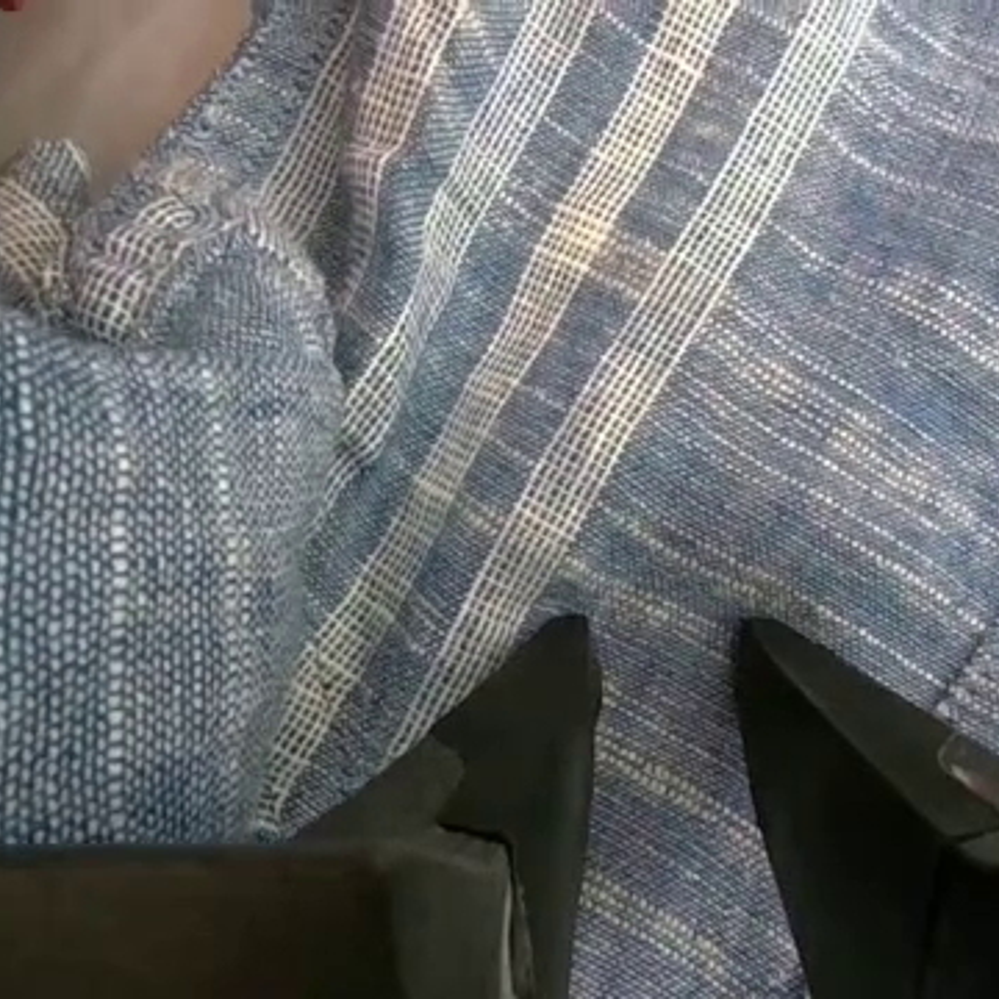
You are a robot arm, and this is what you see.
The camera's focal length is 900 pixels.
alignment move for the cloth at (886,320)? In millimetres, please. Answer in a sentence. Aiming the tool tip at the cloth without moving forward requires 28 mm right and 40 mm up.
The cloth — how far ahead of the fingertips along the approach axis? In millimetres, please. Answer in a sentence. The remaining forward travel before the fingers are even with the cloth is 15 mm.
